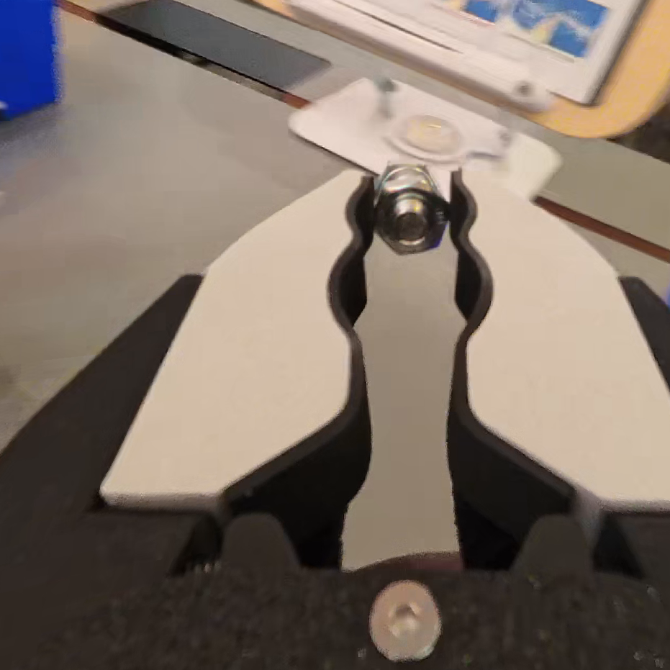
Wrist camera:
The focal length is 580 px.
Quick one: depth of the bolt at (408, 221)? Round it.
12 cm
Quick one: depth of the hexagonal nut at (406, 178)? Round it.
13 cm
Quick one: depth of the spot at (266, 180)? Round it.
46 cm
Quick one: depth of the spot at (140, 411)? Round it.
8 cm
